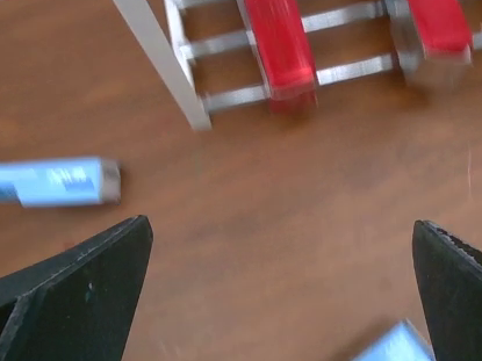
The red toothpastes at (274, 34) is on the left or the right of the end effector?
left
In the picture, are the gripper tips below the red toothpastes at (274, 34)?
yes
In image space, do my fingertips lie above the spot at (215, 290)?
yes
